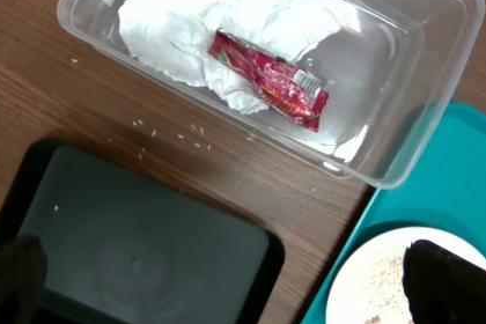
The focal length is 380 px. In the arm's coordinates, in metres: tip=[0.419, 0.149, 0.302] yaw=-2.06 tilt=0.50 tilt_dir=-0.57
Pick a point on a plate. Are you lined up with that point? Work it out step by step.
Plate: pixel (355, 299)
Where the gripper would land: (213, 166)
Offset right in the picture: about 0.151 m
Offset up in the picture: about -0.138 m
Picture right, in the arm's axes = (cos(yaw), sin(yaw)) = (cos(-2.06), sin(-2.06)) = (-0.470, -0.883)
Picture up, in the arm's axes = (-sin(yaw), cos(yaw)) = (0.883, -0.470)
Move = offset right * picture right + offset up * picture up = 0.151 * (-0.470, -0.883) + (-0.138) * (0.883, -0.470) = (-0.193, -0.068) m
Goal = tip + move = (0.419, 0.149) + (-0.193, -0.068) = (0.226, 0.081) m
Distance to move = sqrt((-0.193)^2 + (-0.068)^2) = 0.205 m
Lined up (within 0.02 m)? 0.205 >= 0.02, so no
